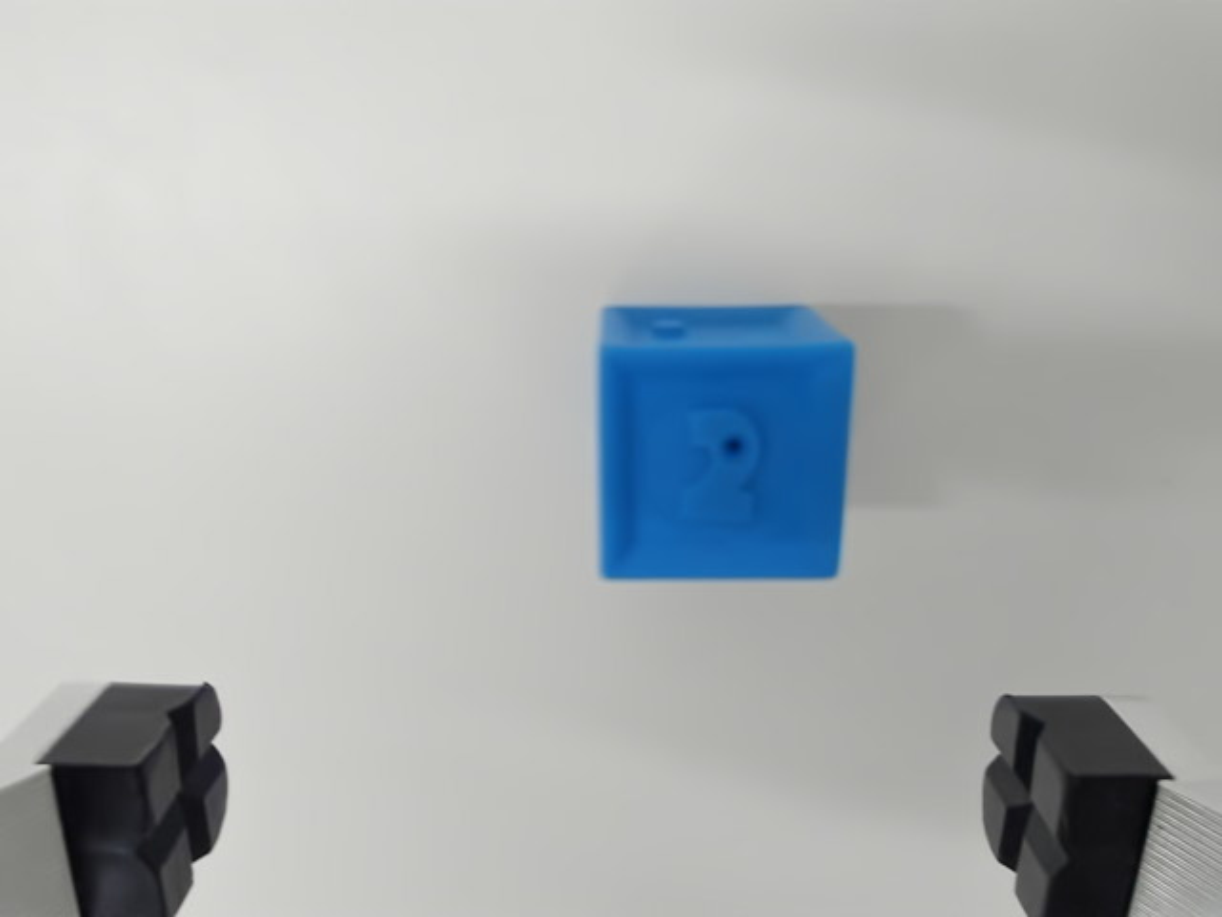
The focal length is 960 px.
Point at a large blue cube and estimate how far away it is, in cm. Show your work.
Pixel: (728, 400)
Endpoints: (602, 442), (846, 442)
Size in the image = 846 - 602 = 244 px
Physical size ≈ 5.2 cm
Depth = focal length × physical size / size in the image = 960 × 5.2 / 244 = 20.5 cm
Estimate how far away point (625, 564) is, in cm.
21.4
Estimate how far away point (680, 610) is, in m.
0.275
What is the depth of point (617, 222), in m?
0.245
